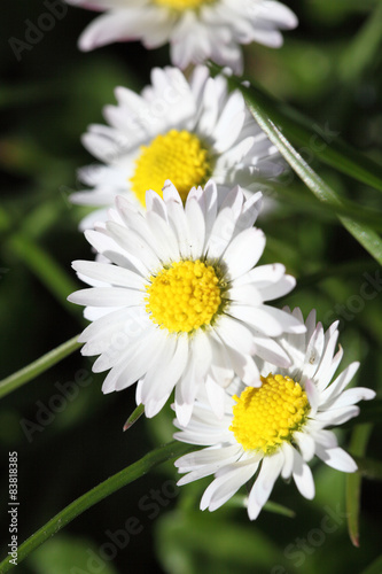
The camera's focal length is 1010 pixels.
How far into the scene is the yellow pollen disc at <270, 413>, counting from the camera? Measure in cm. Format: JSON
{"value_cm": 10.1}
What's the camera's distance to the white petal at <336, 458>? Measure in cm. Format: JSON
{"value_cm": 9.4}
